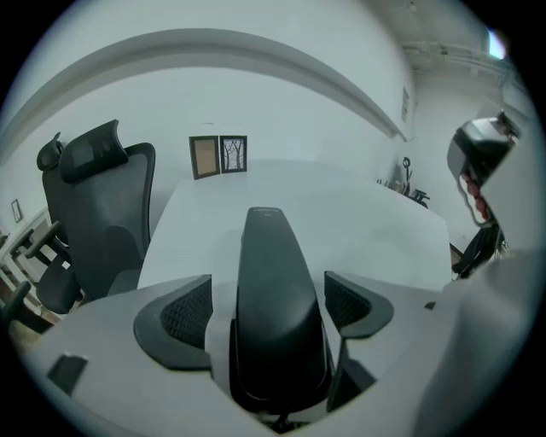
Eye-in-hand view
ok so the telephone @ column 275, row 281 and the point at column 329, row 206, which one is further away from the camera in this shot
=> The point at column 329, row 206.
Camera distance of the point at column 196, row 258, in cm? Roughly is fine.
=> 15 cm from the camera.
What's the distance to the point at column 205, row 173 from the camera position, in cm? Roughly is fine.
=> Its depth is about 44 cm.
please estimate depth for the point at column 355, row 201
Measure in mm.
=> About 344 mm from the camera.
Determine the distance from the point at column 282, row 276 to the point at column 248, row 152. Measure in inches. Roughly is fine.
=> ~32 in
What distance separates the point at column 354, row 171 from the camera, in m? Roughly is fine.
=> I'd say 1.28 m.
